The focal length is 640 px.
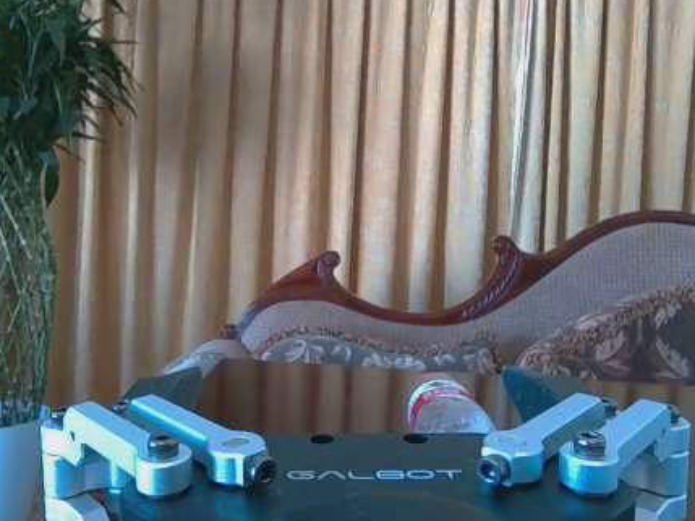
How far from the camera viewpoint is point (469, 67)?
252.0cm

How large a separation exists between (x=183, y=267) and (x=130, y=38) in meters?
0.966

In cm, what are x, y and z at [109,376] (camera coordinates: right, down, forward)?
(-99.2, 48.1, 263.2)

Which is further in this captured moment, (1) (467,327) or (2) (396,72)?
(2) (396,72)

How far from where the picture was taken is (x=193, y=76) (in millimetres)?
2537

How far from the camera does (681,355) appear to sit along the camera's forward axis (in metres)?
1.767

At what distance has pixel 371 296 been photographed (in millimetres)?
2565

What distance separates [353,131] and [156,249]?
0.940 metres

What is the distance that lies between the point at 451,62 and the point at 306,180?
0.746 m

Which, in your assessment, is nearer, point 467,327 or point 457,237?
point 467,327

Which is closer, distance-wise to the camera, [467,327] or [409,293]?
[467,327]

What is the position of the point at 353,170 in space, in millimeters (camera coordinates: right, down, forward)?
(24, -363, 2557)

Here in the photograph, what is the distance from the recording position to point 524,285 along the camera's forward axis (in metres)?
2.068

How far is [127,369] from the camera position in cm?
258.9

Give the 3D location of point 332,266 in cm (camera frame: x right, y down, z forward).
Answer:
(-4.9, 1.7, 206.3)

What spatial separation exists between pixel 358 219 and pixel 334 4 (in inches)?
34.42

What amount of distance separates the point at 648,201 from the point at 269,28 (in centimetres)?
163.9

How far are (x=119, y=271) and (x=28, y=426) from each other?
831 mm

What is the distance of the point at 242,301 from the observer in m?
2.616

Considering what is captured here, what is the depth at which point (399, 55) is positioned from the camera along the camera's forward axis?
2.512m

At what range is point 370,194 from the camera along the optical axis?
255.9 cm
